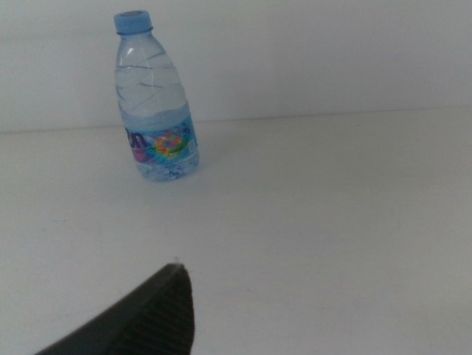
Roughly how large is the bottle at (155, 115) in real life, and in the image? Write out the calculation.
Real span ≈ 16.8 cm
Opposite edges: (126, 12), (174, 178)
Span in the image = √((174 − 126)² + (178 − 12)²) = 173 px
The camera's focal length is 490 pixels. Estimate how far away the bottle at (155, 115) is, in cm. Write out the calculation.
Distance = focal length × real span ÷ span in the image = 490 × 16.8 ÷ 173 = 47.6 cm
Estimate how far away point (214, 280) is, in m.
0.38
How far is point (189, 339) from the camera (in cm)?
11.6
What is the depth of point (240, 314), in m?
0.35
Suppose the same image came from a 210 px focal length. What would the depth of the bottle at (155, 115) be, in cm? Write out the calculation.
Distance = focal length × real span ÷ span in the image = 210 × 16.8 ÷ 173 = 20.4 cm
